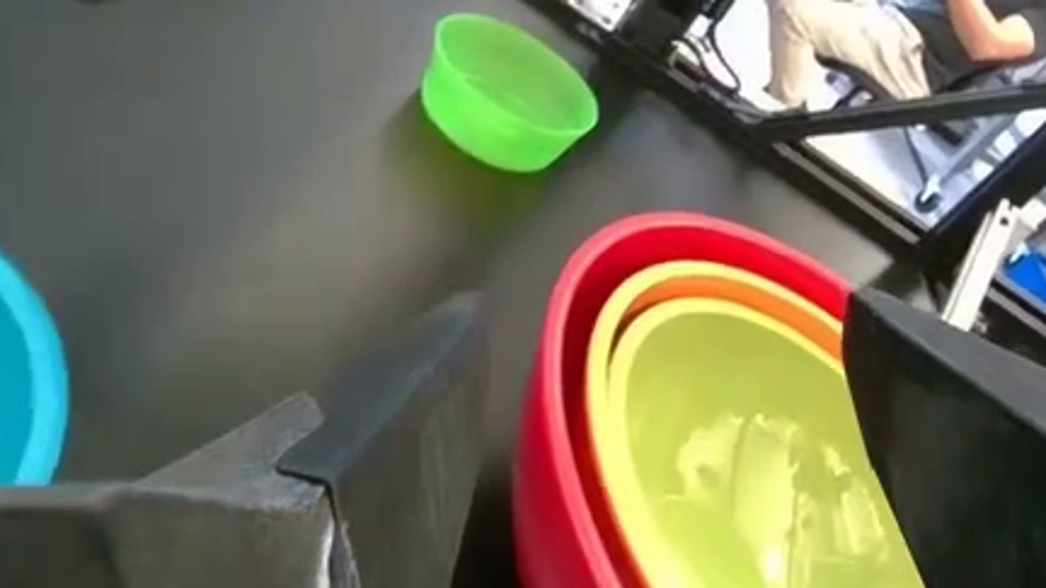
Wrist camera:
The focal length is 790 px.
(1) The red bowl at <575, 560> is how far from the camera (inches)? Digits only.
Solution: 8.0
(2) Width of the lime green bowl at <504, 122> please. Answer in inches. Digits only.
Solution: 4.0
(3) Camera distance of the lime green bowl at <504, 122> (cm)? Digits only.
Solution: 47.9
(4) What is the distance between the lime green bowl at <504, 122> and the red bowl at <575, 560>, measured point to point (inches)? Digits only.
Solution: 12.3
